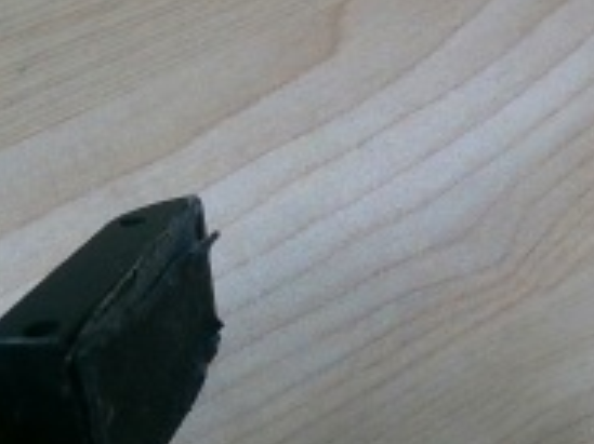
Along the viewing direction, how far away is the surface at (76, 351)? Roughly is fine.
It's roughly 7 centimeters from the lens.

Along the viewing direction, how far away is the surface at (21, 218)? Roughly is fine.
It's roughly 16 centimeters from the lens.

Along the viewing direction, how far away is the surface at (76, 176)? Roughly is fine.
It's roughly 16 centimeters from the lens.

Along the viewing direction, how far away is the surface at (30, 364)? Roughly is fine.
It's roughly 7 centimeters from the lens.

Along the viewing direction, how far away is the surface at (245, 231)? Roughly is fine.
It's roughly 15 centimeters from the lens.

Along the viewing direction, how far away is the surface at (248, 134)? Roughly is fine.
It's roughly 16 centimeters from the lens.

